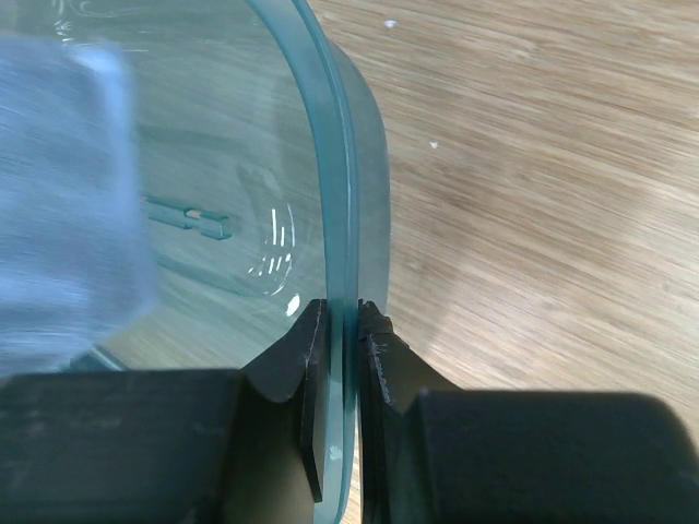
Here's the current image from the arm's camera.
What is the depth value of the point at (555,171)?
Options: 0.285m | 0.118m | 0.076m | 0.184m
0.184m
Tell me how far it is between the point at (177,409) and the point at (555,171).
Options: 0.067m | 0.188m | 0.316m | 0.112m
0.188m
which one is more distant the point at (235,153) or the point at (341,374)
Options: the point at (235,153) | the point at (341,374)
the point at (235,153)
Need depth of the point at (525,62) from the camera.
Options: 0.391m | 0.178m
0.178m
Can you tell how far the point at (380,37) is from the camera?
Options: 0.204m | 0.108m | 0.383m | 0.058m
0.204m
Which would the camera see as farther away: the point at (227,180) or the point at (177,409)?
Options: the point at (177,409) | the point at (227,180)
the point at (227,180)
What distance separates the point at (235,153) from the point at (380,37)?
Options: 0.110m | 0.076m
0.110m
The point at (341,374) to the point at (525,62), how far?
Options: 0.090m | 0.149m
0.149m
